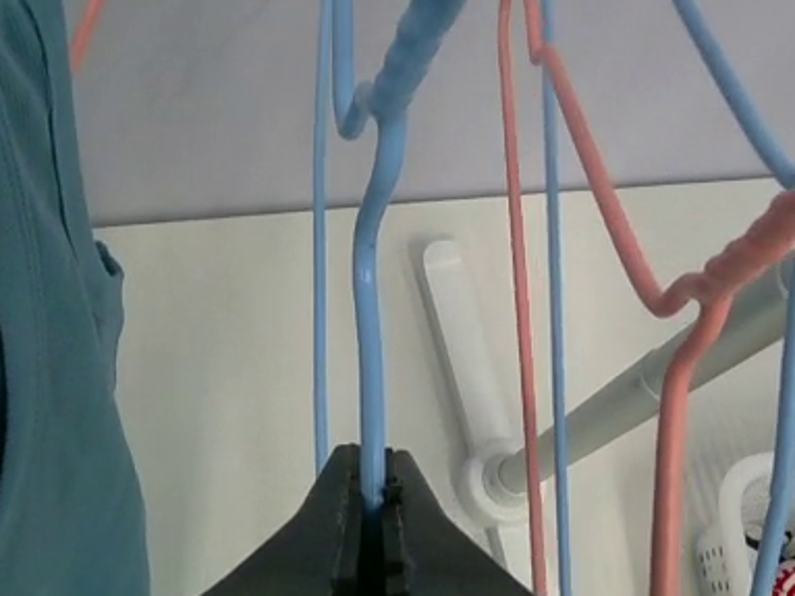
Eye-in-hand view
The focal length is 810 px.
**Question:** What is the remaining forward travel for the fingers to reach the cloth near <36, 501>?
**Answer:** around 2.4 in

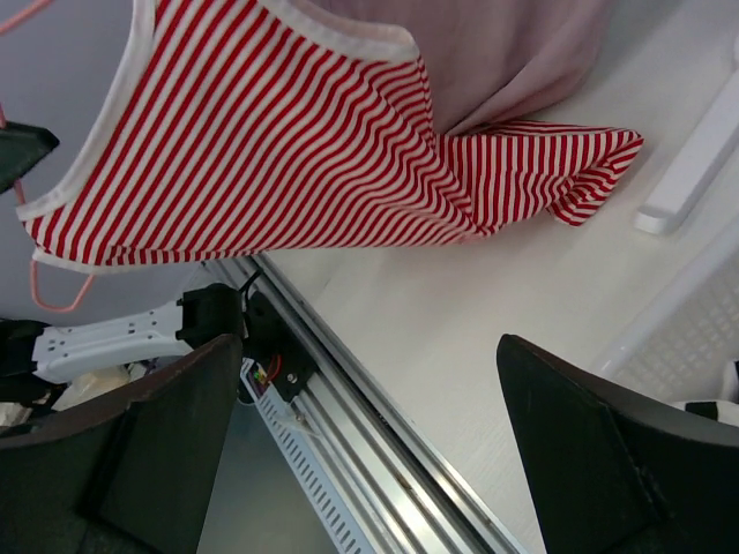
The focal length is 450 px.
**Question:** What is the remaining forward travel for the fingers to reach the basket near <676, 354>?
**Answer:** around 3.3 in

